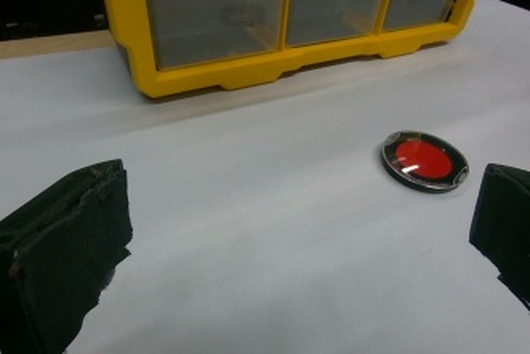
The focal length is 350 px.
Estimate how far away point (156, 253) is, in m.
0.189
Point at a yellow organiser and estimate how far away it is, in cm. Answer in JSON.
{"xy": [213, 28], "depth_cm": 28.2}
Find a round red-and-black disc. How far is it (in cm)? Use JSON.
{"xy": [426, 165], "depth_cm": 24.9}
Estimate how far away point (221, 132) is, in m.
0.272
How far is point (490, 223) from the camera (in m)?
0.082
